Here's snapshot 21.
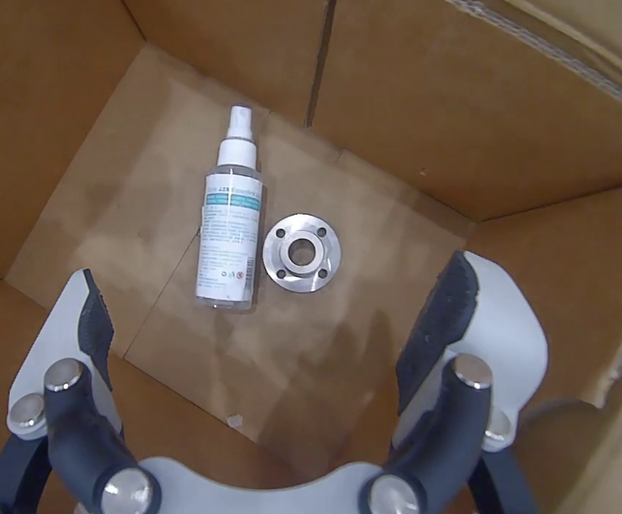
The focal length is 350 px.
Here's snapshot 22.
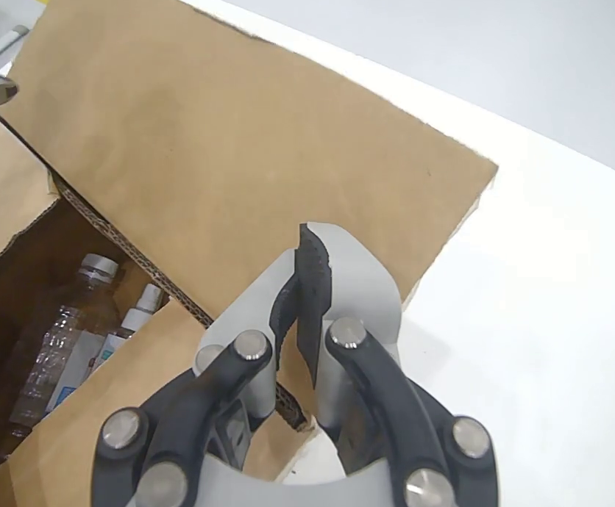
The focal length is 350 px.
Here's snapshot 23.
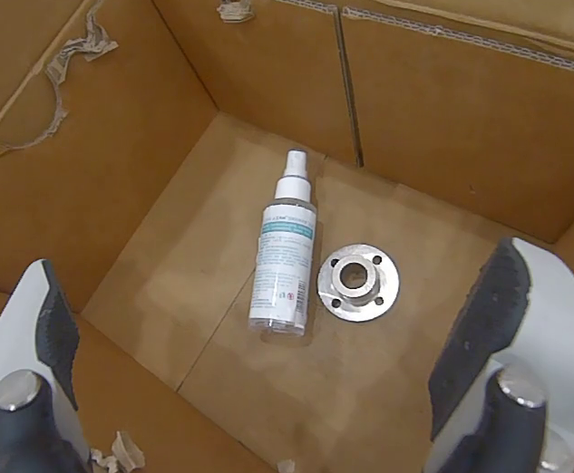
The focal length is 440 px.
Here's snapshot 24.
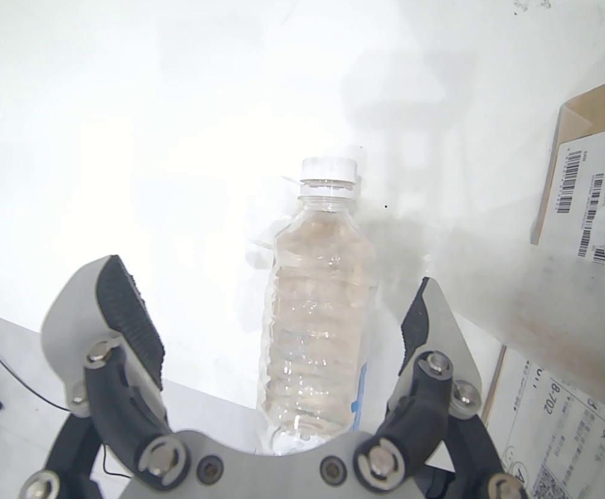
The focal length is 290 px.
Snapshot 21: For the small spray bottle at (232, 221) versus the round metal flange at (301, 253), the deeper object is the round metal flange.
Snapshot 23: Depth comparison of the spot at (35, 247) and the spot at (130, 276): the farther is the spot at (130, 276).
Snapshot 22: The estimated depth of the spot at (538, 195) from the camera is 0.34 m.
